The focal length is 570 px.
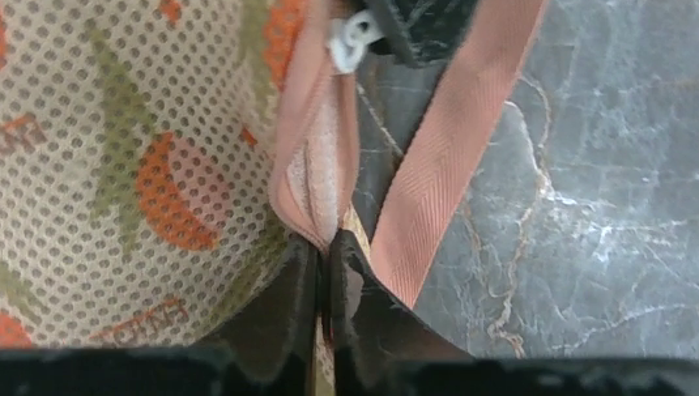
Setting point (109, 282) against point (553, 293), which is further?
point (553, 293)

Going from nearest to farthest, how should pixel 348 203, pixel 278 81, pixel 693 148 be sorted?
pixel 278 81 < pixel 348 203 < pixel 693 148

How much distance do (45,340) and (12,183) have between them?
3.8cm

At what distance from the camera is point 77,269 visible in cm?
12.7

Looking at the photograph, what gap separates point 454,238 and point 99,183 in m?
0.104

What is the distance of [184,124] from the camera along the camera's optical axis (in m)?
0.124

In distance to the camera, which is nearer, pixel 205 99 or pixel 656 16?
pixel 205 99

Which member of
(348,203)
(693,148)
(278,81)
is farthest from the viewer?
(693,148)

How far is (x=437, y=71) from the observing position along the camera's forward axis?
16.3cm

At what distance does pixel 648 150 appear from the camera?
0.534 ft

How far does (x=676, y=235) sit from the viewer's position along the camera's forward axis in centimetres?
16.9

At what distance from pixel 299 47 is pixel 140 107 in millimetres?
38

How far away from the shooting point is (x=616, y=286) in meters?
0.175

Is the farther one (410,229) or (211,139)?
(410,229)

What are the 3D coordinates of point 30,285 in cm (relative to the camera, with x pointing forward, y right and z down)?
(12.6, -7.2, 2.0)

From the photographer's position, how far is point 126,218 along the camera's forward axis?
126 mm

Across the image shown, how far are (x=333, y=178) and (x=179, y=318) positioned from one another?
0.052m

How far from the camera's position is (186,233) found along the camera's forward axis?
13.3 cm

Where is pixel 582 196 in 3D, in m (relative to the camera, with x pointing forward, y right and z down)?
(0.169, 0.068, -0.001)

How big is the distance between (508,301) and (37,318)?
0.132 metres

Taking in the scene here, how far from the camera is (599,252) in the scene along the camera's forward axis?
17.3 centimetres

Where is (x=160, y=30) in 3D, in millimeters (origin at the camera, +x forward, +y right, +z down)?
(112, -39, -34)
